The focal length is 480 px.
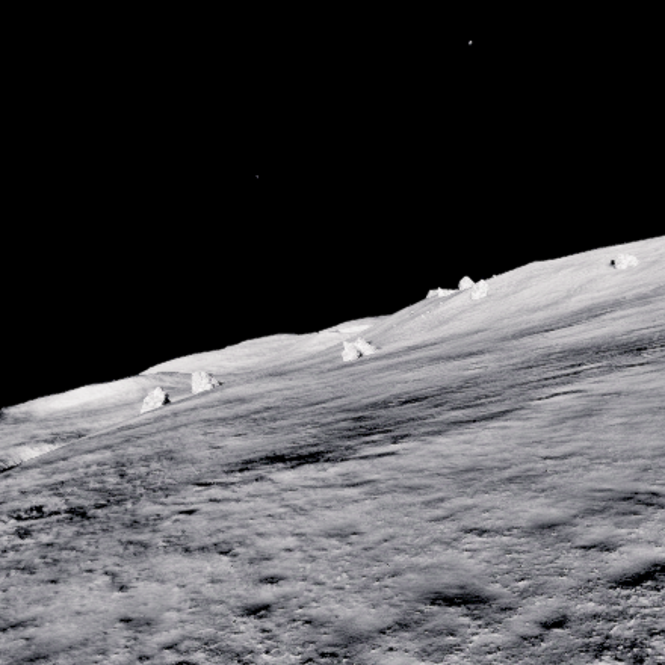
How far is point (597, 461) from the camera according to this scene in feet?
34.5

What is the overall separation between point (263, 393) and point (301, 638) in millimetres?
51407

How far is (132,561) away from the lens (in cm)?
1201

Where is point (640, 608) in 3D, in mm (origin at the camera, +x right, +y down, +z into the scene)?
(3777, 3404, 5475)

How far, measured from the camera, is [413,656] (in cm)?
573

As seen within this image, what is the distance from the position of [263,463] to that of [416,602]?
13.8 m

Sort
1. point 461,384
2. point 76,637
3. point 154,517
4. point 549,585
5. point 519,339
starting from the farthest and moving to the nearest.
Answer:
point 519,339 → point 461,384 → point 154,517 → point 76,637 → point 549,585

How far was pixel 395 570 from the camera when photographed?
8030 millimetres

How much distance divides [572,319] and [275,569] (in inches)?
1897

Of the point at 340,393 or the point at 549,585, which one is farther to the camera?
the point at 340,393

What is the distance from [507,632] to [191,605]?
5831mm

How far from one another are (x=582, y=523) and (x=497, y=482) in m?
2.99

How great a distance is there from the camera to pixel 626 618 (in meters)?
5.36

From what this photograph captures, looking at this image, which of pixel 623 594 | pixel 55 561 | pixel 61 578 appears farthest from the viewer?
pixel 55 561

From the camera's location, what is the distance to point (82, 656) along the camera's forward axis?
7.94 metres

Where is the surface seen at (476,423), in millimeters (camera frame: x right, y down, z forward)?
(5315, 3430, 17193)

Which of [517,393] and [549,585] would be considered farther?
[517,393]

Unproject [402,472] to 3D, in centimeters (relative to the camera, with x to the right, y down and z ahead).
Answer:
(206, 411, 1364)

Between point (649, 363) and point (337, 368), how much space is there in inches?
1984

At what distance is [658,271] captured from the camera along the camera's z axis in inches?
2535

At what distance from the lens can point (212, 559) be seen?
35.2 feet

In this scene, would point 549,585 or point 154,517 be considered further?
point 154,517

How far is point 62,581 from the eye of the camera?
1183cm
